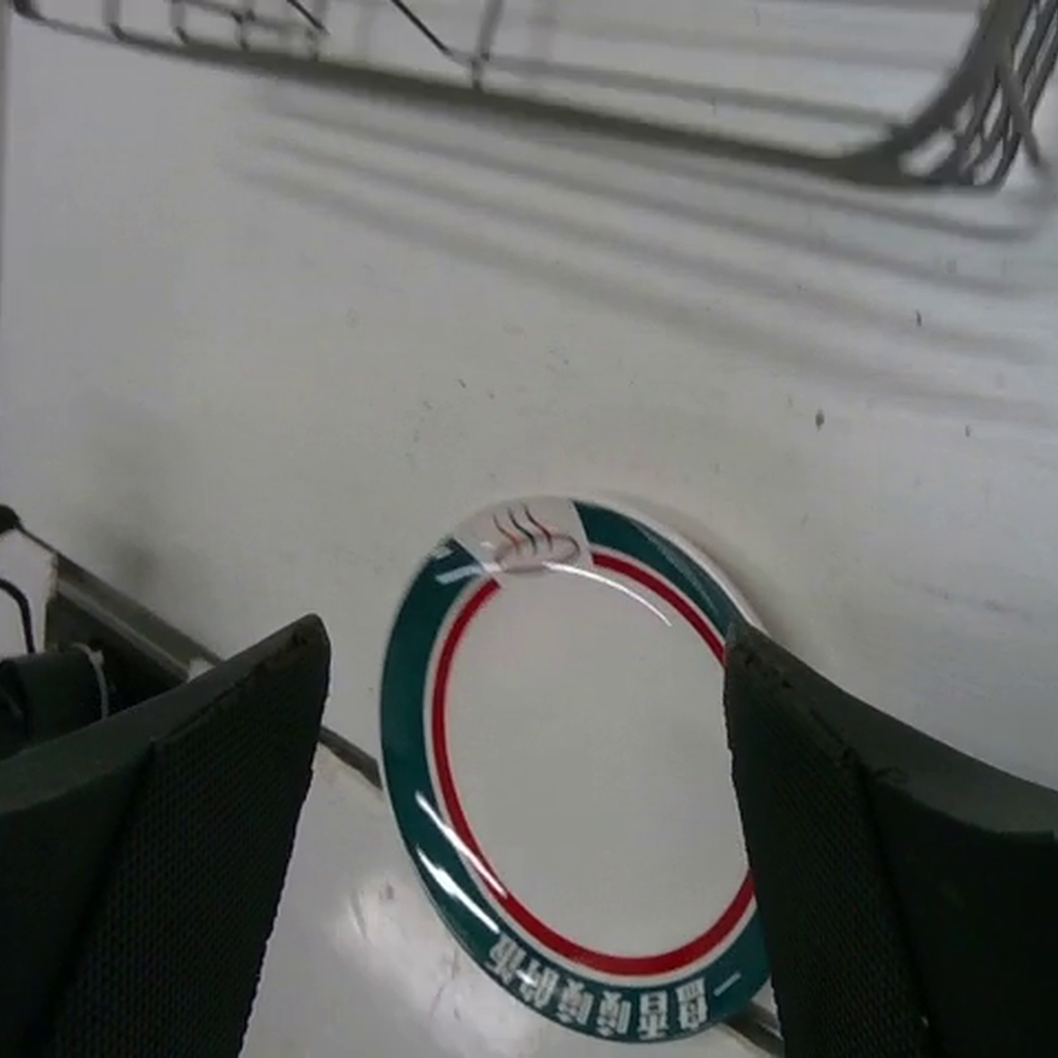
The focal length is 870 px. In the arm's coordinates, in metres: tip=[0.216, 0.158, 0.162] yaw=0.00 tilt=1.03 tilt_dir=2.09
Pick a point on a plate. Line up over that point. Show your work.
Plate: pixel (556, 761)
Where the gripper would land: (847, 581)
Error right in the picture ≈ -0.114 m
Error up in the picture ≈ -0.079 m
Picture right, in the arm's axes = (cos(yaw), sin(yaw)) = (cos(0.00), sin(0.00)) = (1.000, 0.000)
Picture up, in the arm's axes = (-sin(yaw), cos(yaw)) = (0.000, 1.000)
Move = error right × picture right + error up × picture up = -0.114 × (1.000, 0.000) + (-0.079) × (0.000, 1.000) = (-0.114, -0.079) m
Goal = tip + move = (0.216, 0.158) + (-0.114, -0.079) = (0.102, 0.079) m
Length of the move = √((-0.114)² + (-0.079)²) = 0.139 m
Already lined up (within 0.02 m)? 0.139 ≥ 0.02, so no
